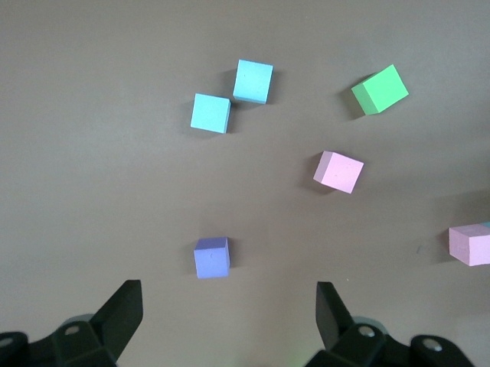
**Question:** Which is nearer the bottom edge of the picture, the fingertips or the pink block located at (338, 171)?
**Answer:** The fingertips

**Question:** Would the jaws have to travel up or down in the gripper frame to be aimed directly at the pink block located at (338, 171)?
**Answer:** Up

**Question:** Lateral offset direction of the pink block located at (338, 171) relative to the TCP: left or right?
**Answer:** Right

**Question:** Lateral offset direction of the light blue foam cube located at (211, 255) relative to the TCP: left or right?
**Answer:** Left

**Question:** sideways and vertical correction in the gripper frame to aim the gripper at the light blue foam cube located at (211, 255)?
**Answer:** Left by 5.9 centimeters; down by 10.5 centimeters

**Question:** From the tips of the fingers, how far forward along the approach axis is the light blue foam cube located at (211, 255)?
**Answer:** 39.5 centimeters

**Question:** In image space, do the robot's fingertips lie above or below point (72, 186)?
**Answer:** Below

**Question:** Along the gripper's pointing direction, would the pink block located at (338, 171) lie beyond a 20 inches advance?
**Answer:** Nope

